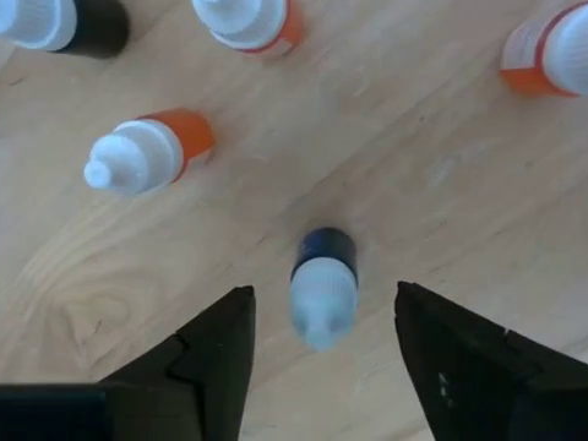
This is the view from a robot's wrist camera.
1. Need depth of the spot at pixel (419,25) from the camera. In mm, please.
Maybe 108 mm.
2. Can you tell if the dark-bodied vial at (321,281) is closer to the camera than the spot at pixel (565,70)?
no
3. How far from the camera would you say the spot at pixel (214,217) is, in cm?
The spot at pixel (214,217) sits about 13.6 cm away.
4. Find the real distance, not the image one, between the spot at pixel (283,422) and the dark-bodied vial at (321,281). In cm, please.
It comes to 9.5 cm.
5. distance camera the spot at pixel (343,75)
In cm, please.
Roughly 11.5 cm.
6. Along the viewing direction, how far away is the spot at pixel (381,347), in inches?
The depth is 5.7 in.
